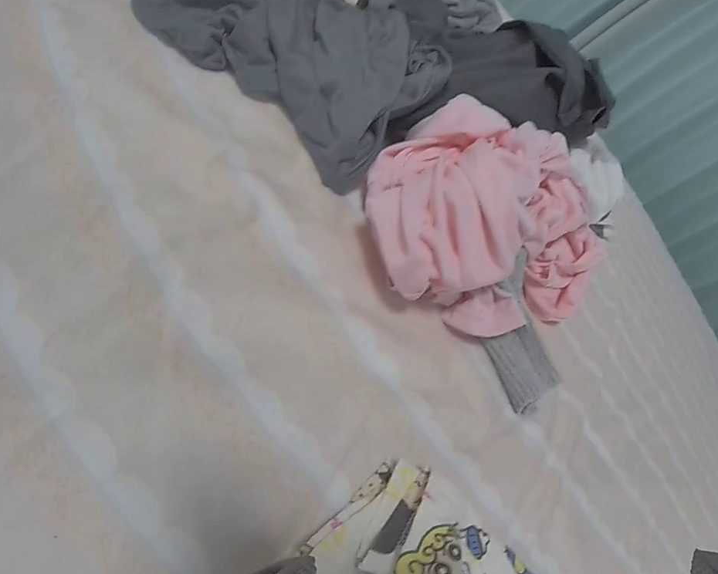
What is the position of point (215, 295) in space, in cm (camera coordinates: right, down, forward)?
(-7.8, 0.3, 22.6)

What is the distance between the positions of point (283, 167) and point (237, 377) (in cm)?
15.6

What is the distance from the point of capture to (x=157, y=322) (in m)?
0.203

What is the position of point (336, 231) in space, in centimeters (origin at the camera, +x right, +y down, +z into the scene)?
(-1.6, -3.9, 29.2)

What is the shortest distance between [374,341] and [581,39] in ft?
4.703

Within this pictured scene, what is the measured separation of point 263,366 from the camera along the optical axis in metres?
0.219

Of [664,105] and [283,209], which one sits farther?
[664,105]

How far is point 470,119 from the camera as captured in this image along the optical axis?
0.947 feet

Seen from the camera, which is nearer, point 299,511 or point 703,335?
point 299,511

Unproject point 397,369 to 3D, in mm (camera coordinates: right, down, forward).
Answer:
(24, 54, 260)

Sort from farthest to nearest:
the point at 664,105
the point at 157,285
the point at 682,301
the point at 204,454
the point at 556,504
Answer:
1. the point at 664,105
2. the point at 682,301
3. the point at 556,504
4. the point at 157,285
5. the point at 204,454

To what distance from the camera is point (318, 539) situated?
6.69 inches

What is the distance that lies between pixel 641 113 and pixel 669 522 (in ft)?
4.361

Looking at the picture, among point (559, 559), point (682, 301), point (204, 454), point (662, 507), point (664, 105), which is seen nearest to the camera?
point (204, 454)

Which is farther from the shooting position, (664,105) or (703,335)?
(664,105)

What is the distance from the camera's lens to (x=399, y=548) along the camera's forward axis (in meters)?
0.169

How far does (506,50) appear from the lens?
13.72 inches

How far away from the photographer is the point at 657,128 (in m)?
1.090

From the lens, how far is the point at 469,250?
25.6 cm

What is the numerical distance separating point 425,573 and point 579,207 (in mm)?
328

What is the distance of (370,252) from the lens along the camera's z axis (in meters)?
0.299

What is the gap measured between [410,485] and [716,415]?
870 millimetres

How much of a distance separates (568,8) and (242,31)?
134.7cm
